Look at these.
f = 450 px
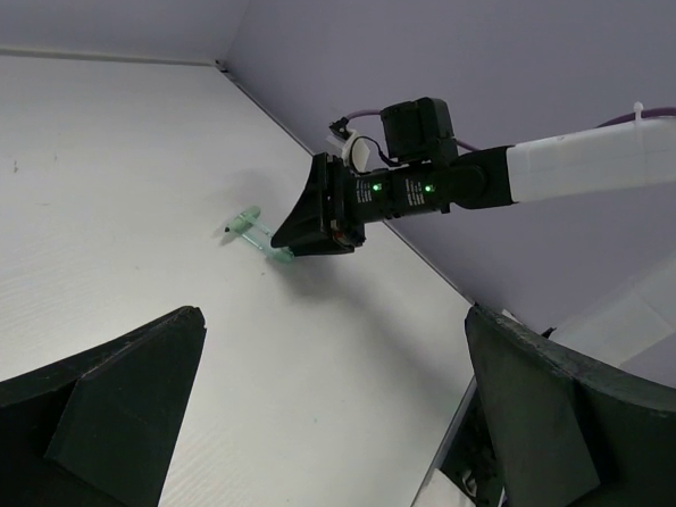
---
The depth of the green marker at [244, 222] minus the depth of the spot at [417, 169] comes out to 93 millimetres.
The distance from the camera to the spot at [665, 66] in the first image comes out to 559 millimetres.
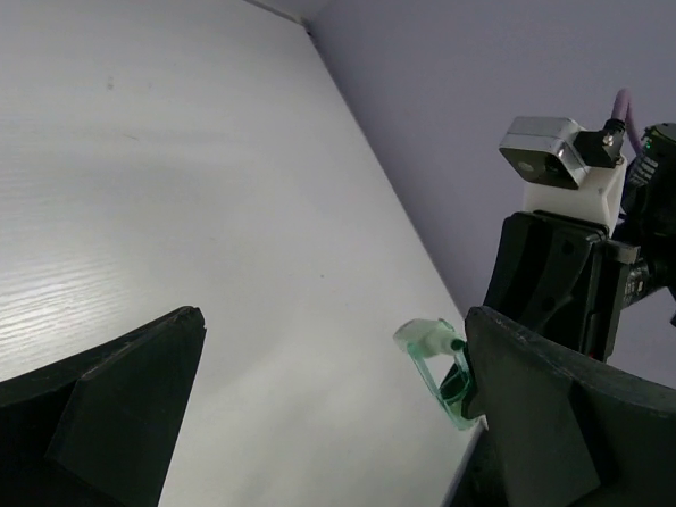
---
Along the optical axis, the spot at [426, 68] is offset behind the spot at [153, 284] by 425 millimetres.
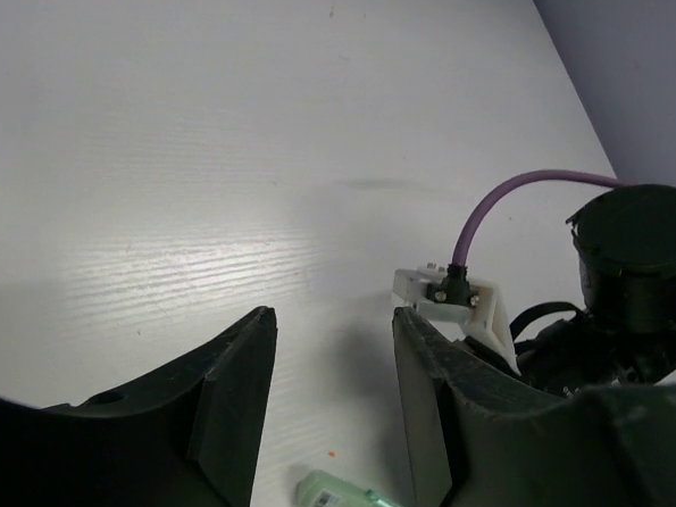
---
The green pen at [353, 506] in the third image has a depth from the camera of 260 millimetres.
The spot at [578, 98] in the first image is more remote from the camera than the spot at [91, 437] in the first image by 531 millimetres.
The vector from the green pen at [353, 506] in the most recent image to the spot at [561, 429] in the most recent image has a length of 262 millimetres.
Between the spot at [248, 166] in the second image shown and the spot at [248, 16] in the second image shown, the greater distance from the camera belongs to the spot at [248, 16] in the second image shown.
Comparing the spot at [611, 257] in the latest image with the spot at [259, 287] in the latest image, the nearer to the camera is the spot at [611, 257] in the latest image.
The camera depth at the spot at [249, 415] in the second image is 338 millimetres.
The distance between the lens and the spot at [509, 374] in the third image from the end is 109 millimetres.
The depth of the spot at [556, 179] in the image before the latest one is 251 millimetres.
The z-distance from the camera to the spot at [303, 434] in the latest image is 261 millimetres.
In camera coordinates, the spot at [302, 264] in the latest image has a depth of 304 millimetres.
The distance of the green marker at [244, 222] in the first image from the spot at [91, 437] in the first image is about 483 millimetres.
